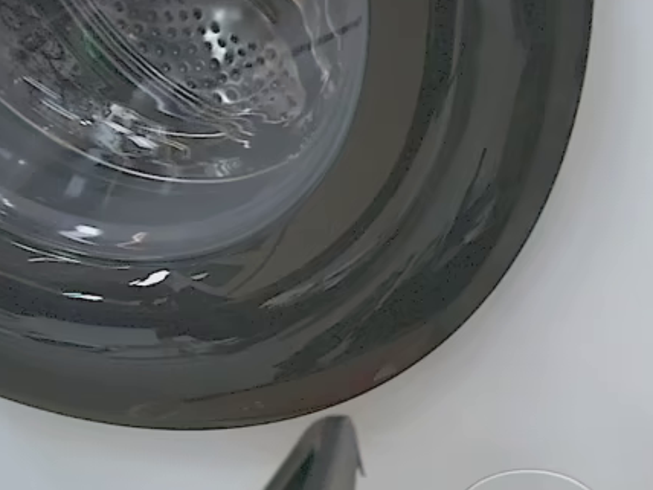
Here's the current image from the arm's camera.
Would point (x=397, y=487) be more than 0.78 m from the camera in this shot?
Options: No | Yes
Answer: No
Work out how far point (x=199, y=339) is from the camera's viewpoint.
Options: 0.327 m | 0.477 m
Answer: 0.477 m
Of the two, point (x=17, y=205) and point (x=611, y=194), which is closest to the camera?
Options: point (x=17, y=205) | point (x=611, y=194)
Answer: point (x=611, y=194)
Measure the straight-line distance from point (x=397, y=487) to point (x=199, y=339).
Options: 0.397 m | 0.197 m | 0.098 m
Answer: 0.197 m
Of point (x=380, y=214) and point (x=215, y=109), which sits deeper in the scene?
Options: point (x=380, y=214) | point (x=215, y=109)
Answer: point (x=215, y=109)
